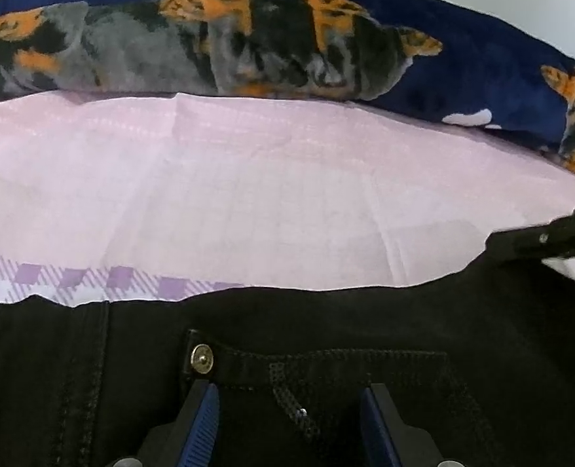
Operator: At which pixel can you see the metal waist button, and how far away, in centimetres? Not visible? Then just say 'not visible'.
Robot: (x=201, y=357), 12.5 cm
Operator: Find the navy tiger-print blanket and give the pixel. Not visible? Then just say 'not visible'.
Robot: (x=219, y=34)
